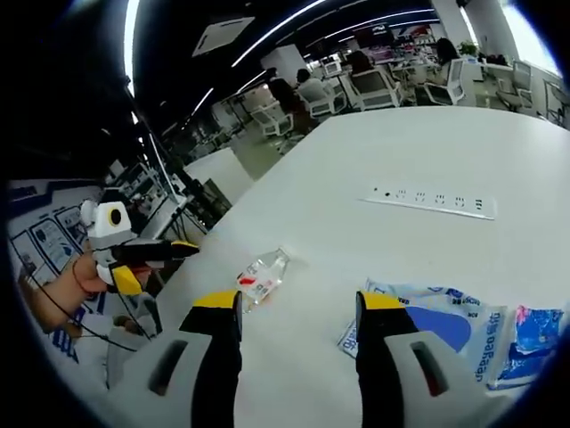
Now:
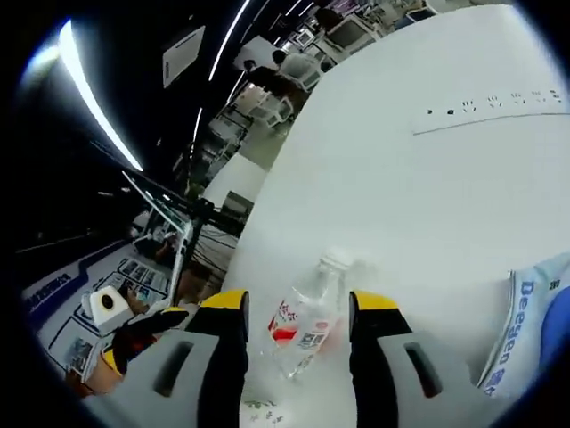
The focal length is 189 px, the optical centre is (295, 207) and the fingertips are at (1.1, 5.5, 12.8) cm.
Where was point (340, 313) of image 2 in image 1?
[281, 281]
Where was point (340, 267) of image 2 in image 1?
[289, 256]
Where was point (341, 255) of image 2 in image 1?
[290, 250]
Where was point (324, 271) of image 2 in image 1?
[279, 256]
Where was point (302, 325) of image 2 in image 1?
[258, 279]
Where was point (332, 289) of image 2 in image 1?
[280, 265]
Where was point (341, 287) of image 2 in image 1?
[284, 268]
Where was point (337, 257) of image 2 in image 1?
[288, 250]
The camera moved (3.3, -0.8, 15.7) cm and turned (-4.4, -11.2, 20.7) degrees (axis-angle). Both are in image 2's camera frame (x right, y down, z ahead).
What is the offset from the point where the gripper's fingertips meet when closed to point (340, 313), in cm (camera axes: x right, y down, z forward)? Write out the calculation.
Match in image 1: (281, 281)
Lens distortion: too large to triangulate
Depth: about 16.3 cm
Right of the camera: about 4.5 cm
Down from the camera: about 10.6 cm
Offset = (right, down, depth) - fingertips = (4.5, 10.6, 16.3) - (1.1, 5.5, 12.8) = (3.4, 5.1, 3.5) cm
Between the fingers? no
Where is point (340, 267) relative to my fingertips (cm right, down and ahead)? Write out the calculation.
Match in image 1: (289, 256)
Lens distortion: small
Corrected for the turn = (289, 256) rotated by (4.4, 11.2, -20.7) degrees = (341, 234)
Parallax in y = 234 - 267 = -33 px
Pixels from centre = 234 - 207 = 27 px
Depth = (focal length * move down - pixels from centre * move ahead) / parallax = (189 * (-0.8) - 27 * 15.7) / (-33) = (-151.2 - 423.9) / (-33) = -575.1 / (-33) = 17.4 cm
Right of the camera: about 4.4 cm
Down from the camera: about 5.9 cm
Offset = (right, down, depth) - fingertips = (4.4, 5.9, 17.4) - (1.1, 5.5, 12.8) = (3.3, 0.4, 4.6) cm
Between the fingers? no
